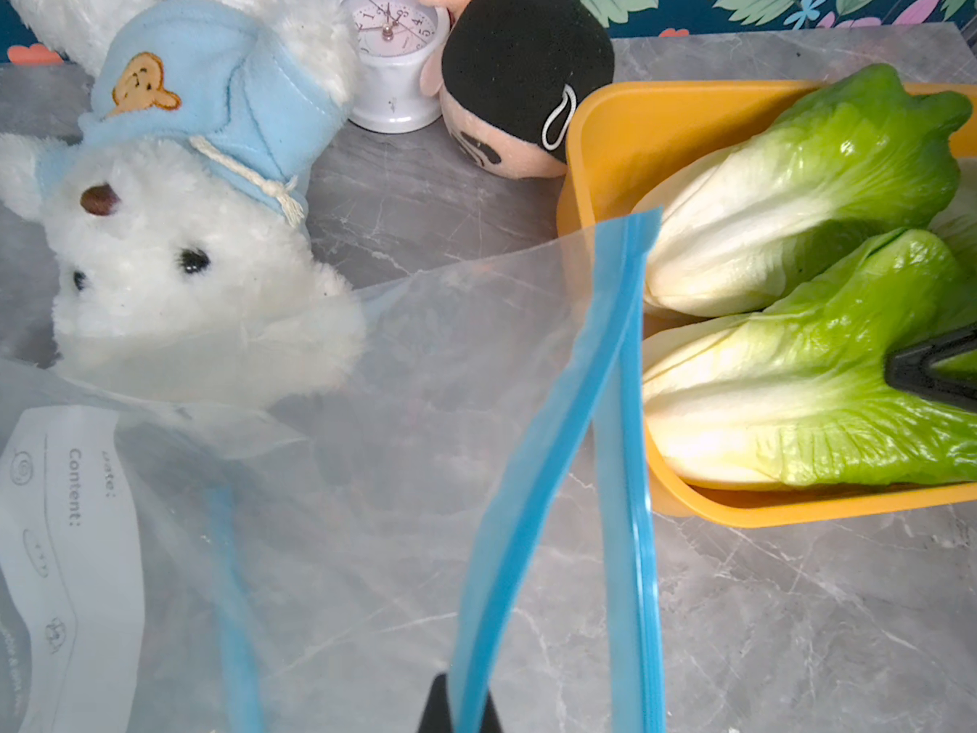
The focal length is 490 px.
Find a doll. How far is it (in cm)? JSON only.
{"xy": [527, 65], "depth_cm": 27.3}
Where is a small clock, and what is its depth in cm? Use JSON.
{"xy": [392, 49], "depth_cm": 30.2}
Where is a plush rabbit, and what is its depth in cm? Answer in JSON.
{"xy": [185, 268], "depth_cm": 20.4}
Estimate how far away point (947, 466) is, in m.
0.237
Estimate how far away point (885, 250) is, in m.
0.238
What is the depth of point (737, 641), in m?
0.279
